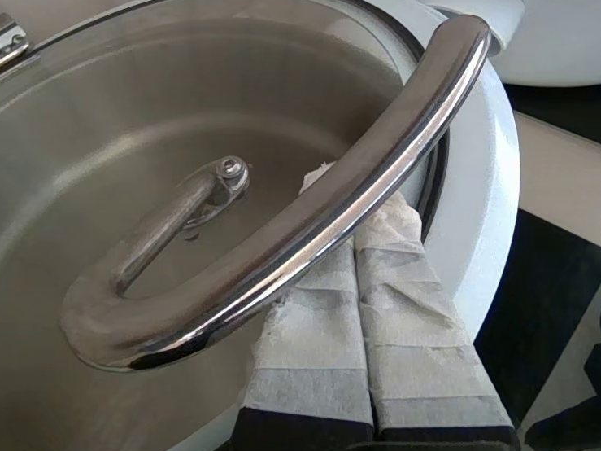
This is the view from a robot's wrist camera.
**Question:** Please report the distance between the lens and the spot at 554,135. Use m.
**Answer:** ~0.410 m

**Question:** From the camera's point of view, is the spot at 572,199 more than 0.85 m away?
**Answer:** nope

**Question:** Work out how far the spot at 17,177 is from the spot at 570,238. Use m.
**Answer:** ~0.369 m

**Question:** farther from camera: the spot at 17,177 or the spot at 586,143?
**Answer:** the spot at 586,143

**Question:** Tell me how far into the scene the spot at 598,145 sits, measured from the camera. Use m.
**Answer:** ~0.400 m

